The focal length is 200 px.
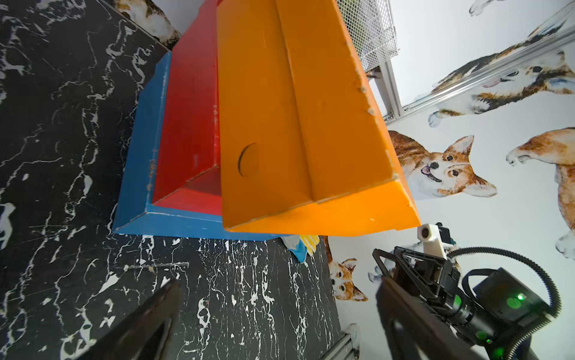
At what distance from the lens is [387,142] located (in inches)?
3.75

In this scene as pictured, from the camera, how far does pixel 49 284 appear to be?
22.4 cm

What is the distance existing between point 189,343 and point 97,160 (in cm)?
29.7

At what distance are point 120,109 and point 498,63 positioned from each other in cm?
108.0

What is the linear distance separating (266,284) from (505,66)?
996 mm

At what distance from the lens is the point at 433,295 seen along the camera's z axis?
31.6 centimetres

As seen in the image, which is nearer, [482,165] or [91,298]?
[91,298]

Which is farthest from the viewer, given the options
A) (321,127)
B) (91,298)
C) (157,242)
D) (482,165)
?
(482,165)

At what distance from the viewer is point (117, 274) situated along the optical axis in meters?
0.274

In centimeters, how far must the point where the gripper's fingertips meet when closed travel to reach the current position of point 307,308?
59.5

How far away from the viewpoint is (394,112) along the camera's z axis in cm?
79.0

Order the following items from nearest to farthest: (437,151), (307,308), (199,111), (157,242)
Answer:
1. (199,111)
2. (157,242)
3. (307,308)
4. (437,151)

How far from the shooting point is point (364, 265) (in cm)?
79.3

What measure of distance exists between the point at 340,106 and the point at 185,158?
0.157 meters

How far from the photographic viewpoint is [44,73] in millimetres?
278

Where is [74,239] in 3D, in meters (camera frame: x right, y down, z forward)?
(-0.260, 0.074, 0.251)

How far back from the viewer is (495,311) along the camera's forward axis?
1.044 feet

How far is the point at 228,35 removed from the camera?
0.192 meters

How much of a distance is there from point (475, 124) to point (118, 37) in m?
1.035

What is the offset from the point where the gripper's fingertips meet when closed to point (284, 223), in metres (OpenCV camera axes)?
(0.002, -0.018, 0.049)

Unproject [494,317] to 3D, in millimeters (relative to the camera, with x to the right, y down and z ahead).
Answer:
(350, 217, 329)

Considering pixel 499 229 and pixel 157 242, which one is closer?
pixel 157 242

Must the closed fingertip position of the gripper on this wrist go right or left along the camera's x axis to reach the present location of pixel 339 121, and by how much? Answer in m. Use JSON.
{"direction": "right", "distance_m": 0.030}

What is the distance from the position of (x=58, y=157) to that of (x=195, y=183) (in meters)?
0.228

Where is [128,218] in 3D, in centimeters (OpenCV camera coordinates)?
(-18.9, 4.9, 24.9)

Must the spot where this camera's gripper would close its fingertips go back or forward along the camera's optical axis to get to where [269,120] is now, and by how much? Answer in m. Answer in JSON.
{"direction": "forward", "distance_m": 0.041}

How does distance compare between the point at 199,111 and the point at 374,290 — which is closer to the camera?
the point at 199,111
